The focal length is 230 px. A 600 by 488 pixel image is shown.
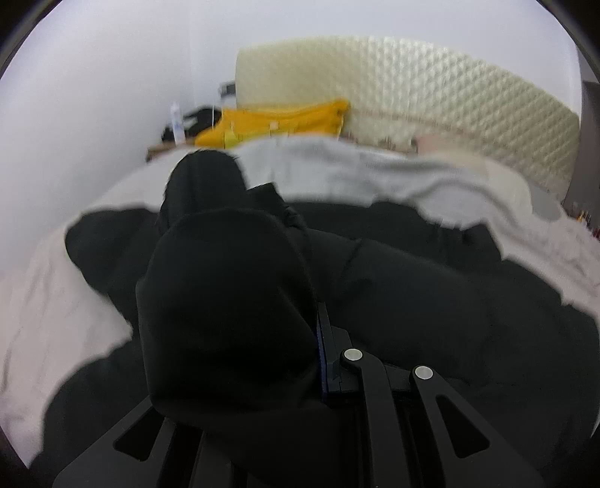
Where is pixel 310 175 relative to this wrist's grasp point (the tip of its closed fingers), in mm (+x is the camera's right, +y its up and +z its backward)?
(22, 177, -288)

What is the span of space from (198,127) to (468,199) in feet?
4.071

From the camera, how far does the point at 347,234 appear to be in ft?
0.795

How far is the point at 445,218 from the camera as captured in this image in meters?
0.379

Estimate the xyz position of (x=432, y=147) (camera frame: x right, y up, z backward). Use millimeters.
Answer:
(420, 324, -583)

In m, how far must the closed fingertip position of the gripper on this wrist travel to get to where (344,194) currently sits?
0.323

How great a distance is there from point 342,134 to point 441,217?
0.660 meters

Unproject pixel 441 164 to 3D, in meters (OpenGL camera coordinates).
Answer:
(0.310, 0.186, -0.406)

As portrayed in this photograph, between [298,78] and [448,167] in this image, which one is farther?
[298,78]

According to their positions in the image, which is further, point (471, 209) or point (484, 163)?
point (484, 163)

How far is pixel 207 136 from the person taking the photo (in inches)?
31.62

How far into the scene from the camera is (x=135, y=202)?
449 mm

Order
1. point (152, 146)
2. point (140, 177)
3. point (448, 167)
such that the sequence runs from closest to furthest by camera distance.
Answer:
point (448, 167) < point (140, 177) < point (152, 146)

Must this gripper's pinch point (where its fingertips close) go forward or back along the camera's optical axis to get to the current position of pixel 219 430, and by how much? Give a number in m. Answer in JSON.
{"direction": "back", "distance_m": 0.080}

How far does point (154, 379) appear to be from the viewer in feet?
0.191

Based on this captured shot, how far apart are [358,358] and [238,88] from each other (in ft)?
4.091

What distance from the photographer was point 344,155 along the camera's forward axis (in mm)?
430

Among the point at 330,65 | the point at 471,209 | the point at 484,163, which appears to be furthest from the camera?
the point at 330,65

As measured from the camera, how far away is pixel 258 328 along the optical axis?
0.250ft

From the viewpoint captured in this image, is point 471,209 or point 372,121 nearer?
point 471,209

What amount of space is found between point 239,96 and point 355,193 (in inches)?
37.26

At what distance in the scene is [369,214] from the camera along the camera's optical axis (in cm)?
26.8

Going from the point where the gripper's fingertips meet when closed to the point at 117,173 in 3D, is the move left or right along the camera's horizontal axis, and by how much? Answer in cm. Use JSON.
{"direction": "left", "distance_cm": 100.1}

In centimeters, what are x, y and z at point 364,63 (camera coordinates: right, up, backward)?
(26.1, 74.0, -66.2)

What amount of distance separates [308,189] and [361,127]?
2.072ft

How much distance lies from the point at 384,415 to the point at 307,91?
1.066 metres

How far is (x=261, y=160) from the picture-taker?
472 mm
